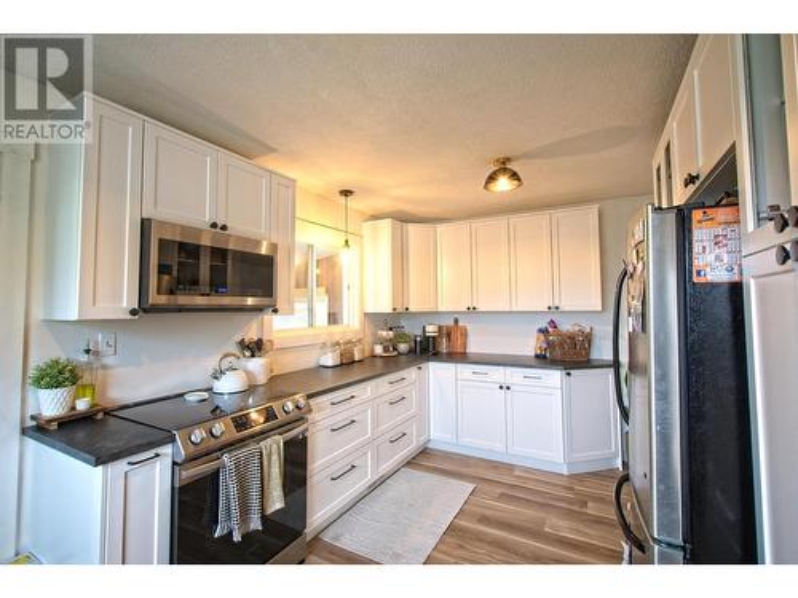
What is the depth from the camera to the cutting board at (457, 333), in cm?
397.9
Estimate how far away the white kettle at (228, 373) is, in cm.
207.0
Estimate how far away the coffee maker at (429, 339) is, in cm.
390.0
